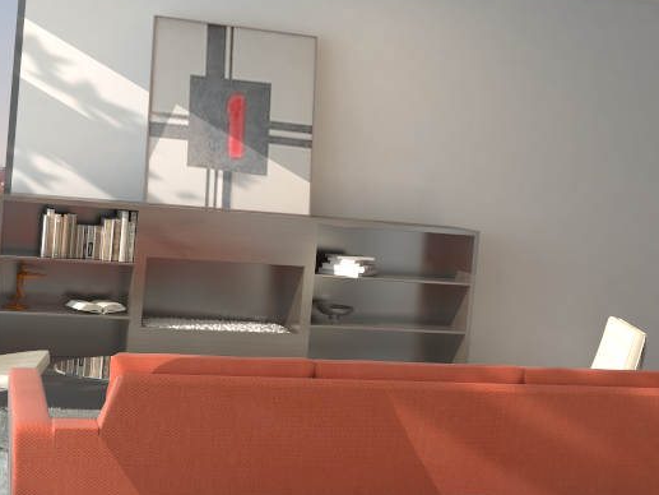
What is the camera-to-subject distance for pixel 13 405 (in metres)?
3.74

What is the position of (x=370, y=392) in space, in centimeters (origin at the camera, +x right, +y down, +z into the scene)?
(13, 47, 371)

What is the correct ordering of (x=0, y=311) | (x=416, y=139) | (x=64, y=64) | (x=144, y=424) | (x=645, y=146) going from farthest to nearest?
(x=645, y=146)
(x=416, y=139)
(x=64, y=64)
(x=0, y=311)
(x=144, y=424)

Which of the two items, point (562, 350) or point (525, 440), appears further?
point (562, 350)

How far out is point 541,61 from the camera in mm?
9091

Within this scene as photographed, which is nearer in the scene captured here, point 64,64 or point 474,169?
point 64,64

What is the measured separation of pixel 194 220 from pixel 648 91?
4130 millimetres

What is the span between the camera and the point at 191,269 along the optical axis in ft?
25.4

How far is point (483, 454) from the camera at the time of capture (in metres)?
3.90

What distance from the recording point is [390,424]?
377 cm

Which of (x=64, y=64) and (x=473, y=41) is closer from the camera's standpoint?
(x=64, y=64)

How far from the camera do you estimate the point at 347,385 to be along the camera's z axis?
3691 millimetres

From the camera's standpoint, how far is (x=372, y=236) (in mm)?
8649

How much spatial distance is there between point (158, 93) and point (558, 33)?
333 cm

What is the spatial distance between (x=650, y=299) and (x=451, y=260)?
203 cm

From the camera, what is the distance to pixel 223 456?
3.64m

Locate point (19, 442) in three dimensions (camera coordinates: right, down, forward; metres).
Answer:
(-0.93, 0.58, 3.45)

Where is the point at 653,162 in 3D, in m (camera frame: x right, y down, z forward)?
(2.75, -0.72, 9.47)

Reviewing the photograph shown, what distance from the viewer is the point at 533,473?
13.0 feet

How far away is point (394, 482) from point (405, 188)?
5186 mm

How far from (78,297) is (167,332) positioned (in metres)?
0.78

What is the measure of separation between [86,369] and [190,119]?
3084 mm

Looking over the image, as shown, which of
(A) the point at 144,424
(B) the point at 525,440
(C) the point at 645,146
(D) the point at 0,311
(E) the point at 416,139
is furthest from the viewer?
(C) the point at 645,146
